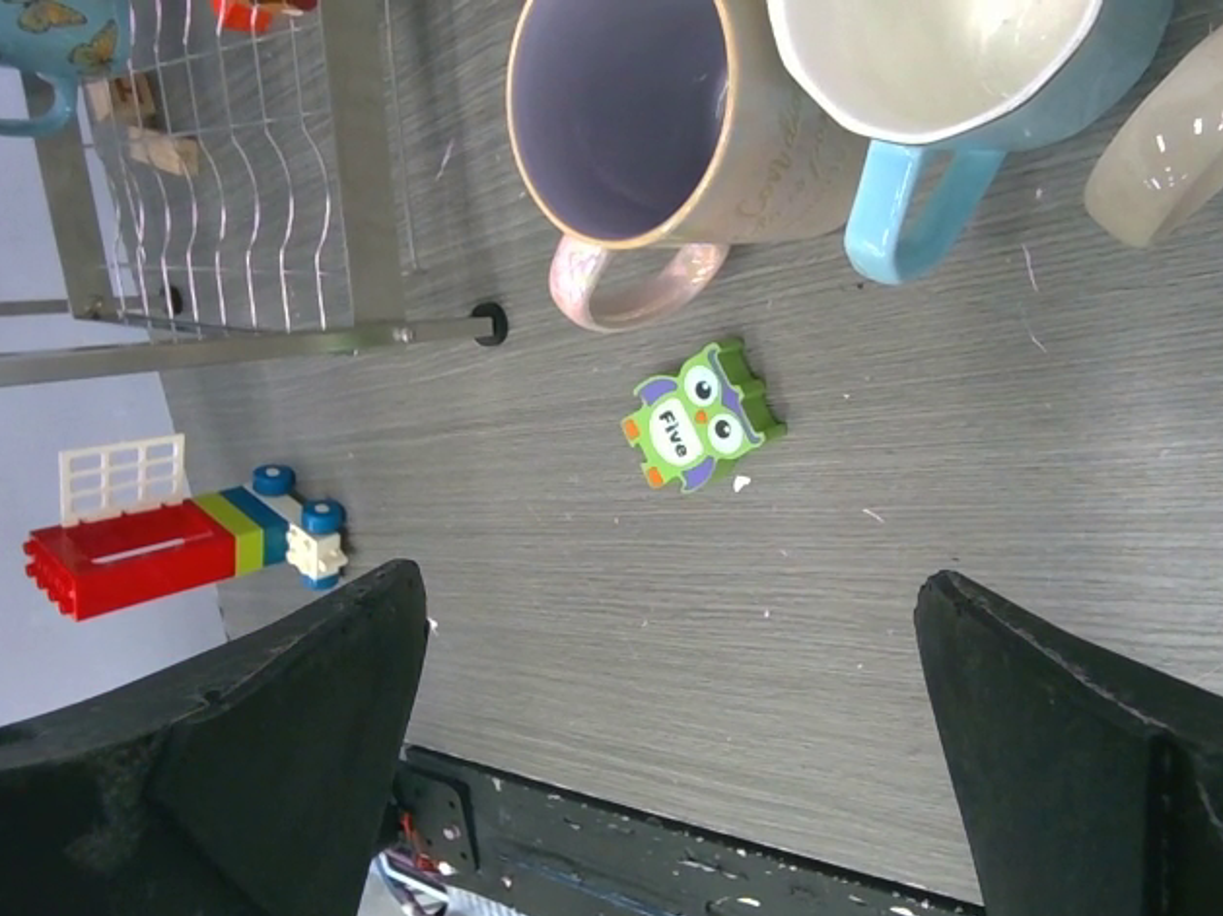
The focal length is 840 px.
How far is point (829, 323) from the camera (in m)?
0.34
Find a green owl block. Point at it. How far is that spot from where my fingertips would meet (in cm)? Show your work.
Where the fingertips would meet: at (668, 579), depth: about 14.9 cm
Green owl block: at (698, 422), depth: about 37.0 cm
Forward = object depth - fingertip depth = 37.0 - 14.9 = 22.1 cm
Right of the fingertips: about 0.9 cm
Down from the fingertips: about -4.2 cm
Total distance = sqrt(forward^2 + right^2 + down^2) = sqrt(22.1^2 + 0.9^2 + (-4.2)^2) = 22.5 cm
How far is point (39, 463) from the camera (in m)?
0.72
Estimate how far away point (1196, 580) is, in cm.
28.4
